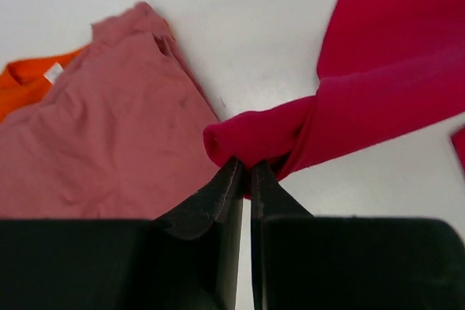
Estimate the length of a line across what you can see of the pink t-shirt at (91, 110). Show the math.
Physical span ≈ 20.9 cm
Endpoints: (17, 110), (211, 110)
Span in pixels = 211 - 17 = 194 px
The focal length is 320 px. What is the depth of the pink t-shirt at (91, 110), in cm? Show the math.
Distance from the camera = focal length * physical span / span in pixels = 320 * 20.9 / 194 = 34.5 cm
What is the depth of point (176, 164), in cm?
33.0
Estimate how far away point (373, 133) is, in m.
0.17
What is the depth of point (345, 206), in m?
0.37
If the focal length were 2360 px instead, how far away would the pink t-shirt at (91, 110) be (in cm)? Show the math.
Distance from the camera = focal length * physical span / span in pixels = 2360 * 20.9 / 194 = 254.2 cm
